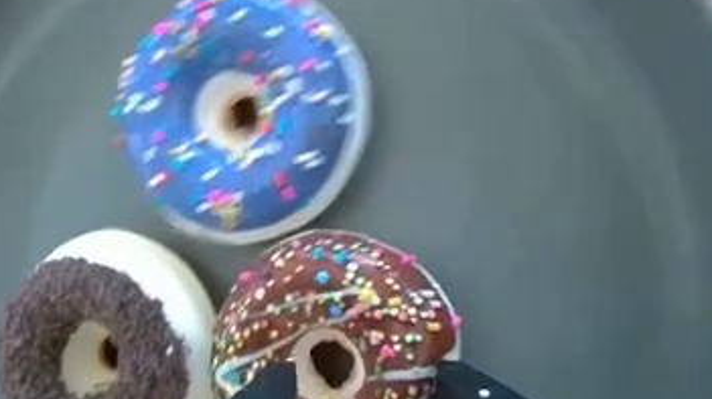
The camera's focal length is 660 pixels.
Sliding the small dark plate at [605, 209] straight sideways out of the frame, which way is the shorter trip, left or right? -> right
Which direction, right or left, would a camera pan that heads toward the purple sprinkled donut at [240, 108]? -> left
